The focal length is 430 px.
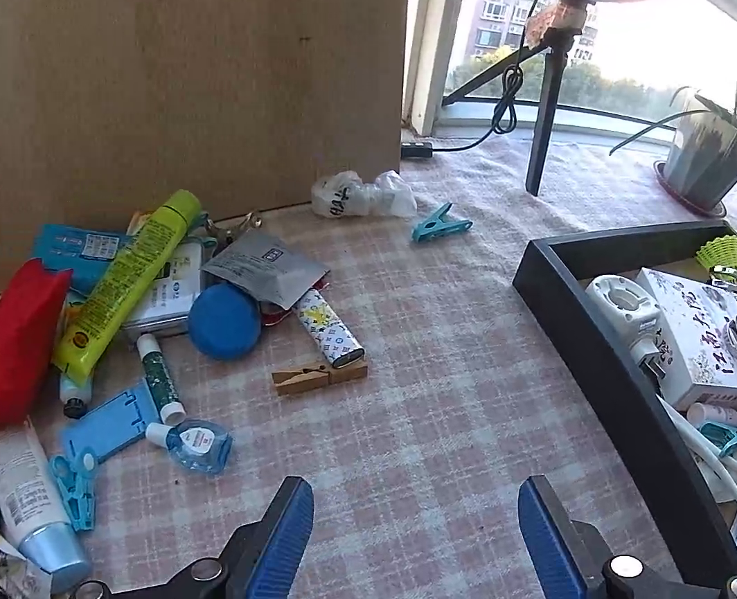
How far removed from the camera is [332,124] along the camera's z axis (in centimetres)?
34.4

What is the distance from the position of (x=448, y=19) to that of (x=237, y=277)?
13.44 inches

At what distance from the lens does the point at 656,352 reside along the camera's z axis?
250 mm

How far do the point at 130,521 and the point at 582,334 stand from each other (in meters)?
0.312

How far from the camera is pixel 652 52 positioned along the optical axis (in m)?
0.495

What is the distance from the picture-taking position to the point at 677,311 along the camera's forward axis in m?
0.270

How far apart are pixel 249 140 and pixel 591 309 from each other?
0.293m

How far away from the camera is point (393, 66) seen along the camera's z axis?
0.326 metres

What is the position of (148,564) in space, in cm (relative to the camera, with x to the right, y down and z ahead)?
(-13.1, 14.1, 18.3)

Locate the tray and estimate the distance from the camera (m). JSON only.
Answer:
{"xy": [597, 332], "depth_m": 0.245}

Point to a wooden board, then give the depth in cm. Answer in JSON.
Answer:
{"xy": [145, 75], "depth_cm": 27.0}

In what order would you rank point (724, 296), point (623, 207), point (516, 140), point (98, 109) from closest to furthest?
point (98, 109) < point (724, 296) < point (623, 207) < point (516, 140)

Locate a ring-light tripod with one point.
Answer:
(544, 124)

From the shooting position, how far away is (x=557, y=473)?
0.747 feet

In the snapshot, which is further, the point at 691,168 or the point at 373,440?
the point at 691,168

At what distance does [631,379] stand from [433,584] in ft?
0.555

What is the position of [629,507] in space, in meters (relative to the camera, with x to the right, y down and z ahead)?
(0.166, 0.128, 0.210)

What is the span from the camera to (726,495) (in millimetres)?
195

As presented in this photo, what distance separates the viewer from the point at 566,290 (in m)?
0.267

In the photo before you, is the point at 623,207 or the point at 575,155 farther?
the point at 575,155

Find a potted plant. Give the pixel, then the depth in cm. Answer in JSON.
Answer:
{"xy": [708, 165], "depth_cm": 41.0}
